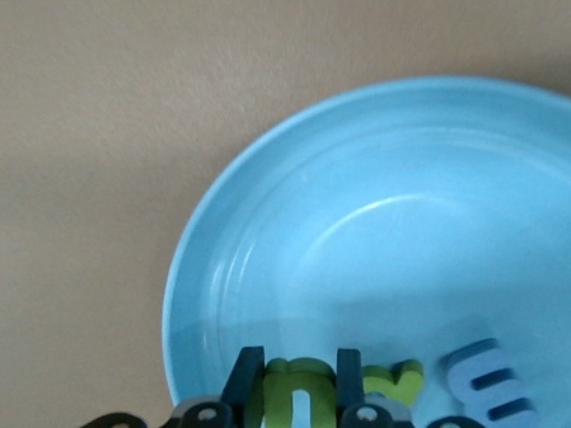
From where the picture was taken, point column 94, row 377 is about 240 millimetres away.
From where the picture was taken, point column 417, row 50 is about 171 millimetres away.
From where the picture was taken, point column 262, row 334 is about 204 millimetres away.
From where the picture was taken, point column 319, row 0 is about 177 millimetres away.
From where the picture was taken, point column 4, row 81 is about 219 millimetres away.
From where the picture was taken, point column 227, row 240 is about 190 millimetres away.
